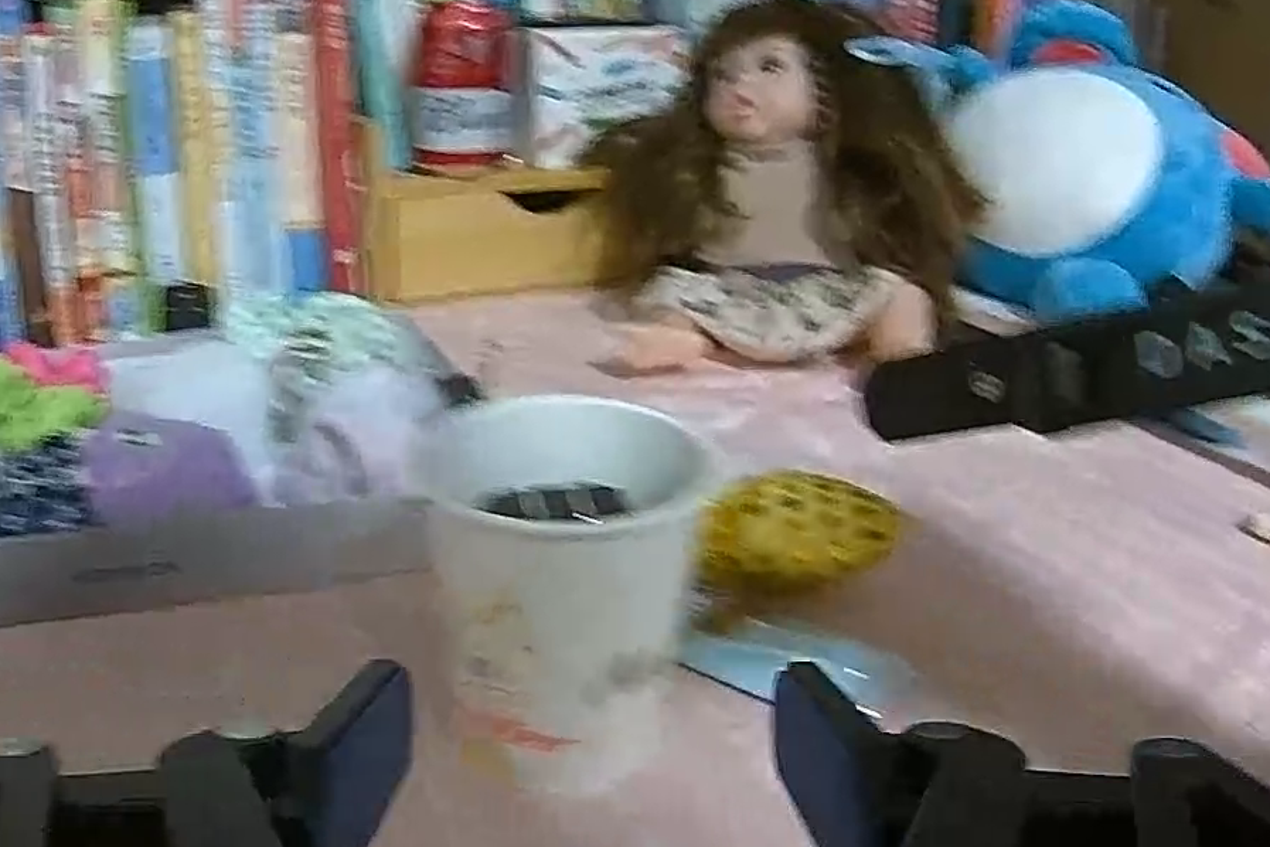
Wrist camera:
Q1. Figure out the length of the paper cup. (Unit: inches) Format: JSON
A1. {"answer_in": 4.1}

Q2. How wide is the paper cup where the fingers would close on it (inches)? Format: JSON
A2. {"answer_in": 2.6}

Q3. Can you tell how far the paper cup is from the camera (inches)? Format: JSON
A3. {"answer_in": 9.5}

